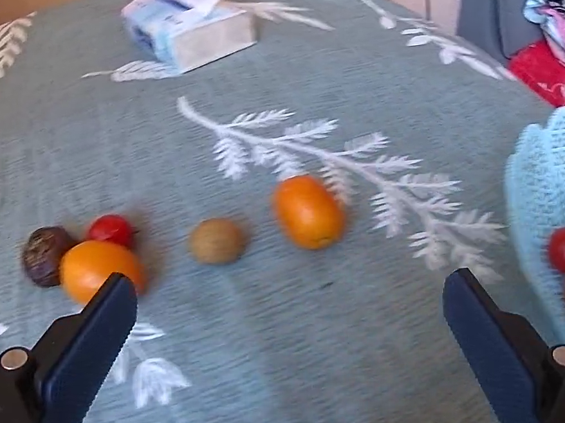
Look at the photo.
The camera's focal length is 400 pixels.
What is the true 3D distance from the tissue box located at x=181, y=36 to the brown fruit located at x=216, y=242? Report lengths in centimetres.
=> 21.6
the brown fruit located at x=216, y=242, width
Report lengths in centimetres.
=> 3.2
